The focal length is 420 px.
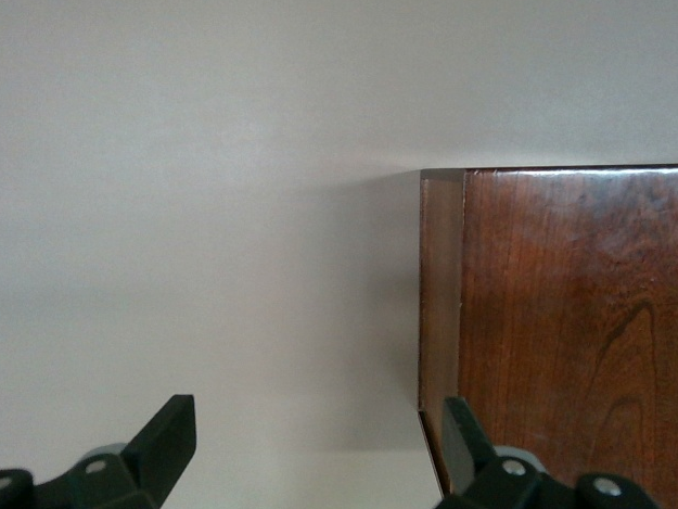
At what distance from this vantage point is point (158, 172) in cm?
55.4

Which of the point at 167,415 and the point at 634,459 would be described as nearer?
the point at 167,415

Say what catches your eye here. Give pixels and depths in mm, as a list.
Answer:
- box (568, 320): 356 mm

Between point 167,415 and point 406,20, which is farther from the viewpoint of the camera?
point 406,20

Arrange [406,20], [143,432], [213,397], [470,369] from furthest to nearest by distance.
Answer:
[213,397] → [406,20] → [470,369] → [143,432]

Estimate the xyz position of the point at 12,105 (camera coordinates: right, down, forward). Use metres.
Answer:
(-0.418, -0.190, 0.543)

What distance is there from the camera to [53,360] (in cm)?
60.5

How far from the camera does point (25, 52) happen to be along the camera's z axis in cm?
53.1

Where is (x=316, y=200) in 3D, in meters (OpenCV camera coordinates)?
(-0.030, -0.071, 0.555)

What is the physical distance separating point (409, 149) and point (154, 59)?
1.115 feet

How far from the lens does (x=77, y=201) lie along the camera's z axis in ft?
1.849

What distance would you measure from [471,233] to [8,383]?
0.682 meters

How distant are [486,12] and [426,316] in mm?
380

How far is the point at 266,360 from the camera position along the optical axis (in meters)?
0.598

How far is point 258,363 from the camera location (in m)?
0.599

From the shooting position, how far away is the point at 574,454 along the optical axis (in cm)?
38.0

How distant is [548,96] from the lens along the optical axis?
1.720 ft

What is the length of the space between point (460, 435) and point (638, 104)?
0.579 meters
